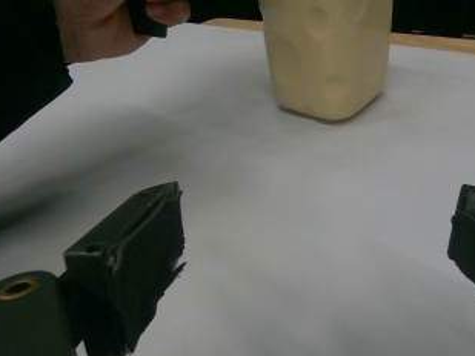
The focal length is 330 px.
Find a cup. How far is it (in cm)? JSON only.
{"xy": [326, 52], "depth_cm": 23.6}
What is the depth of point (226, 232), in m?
0.207
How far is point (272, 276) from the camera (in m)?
0.178
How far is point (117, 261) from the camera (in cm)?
6.4
